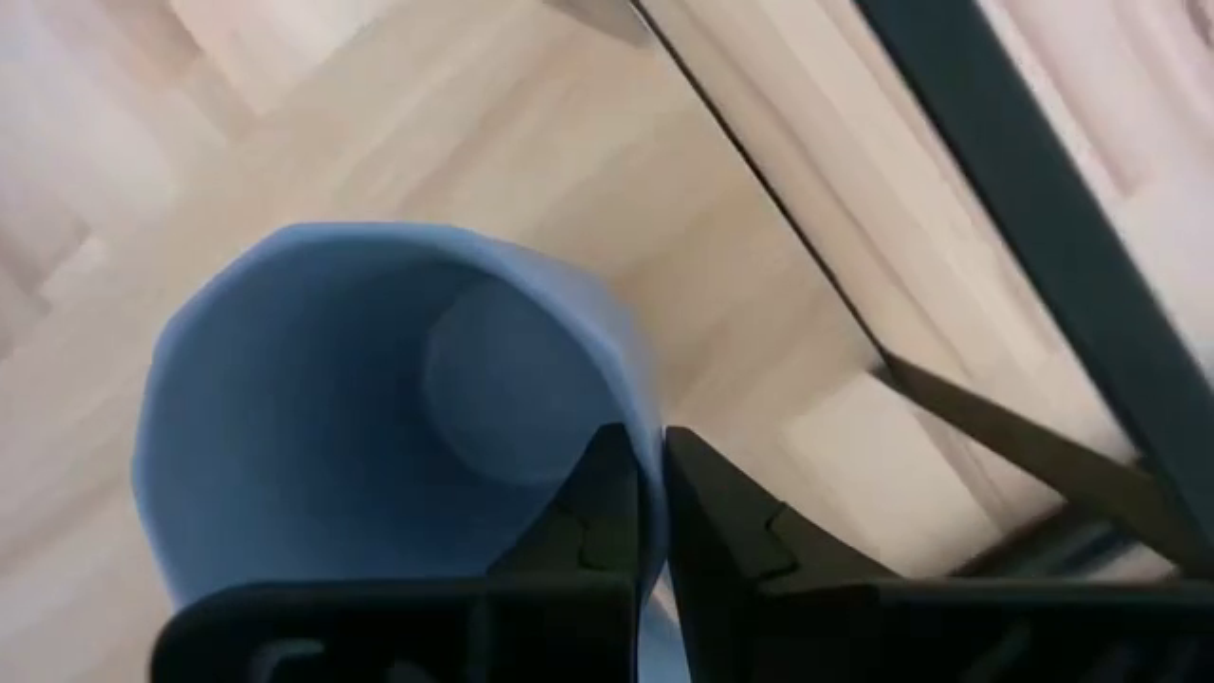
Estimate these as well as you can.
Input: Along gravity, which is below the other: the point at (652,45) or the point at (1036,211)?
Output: point at (652,45)
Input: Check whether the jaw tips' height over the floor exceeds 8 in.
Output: No.
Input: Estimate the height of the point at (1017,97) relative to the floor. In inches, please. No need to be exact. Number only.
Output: 5
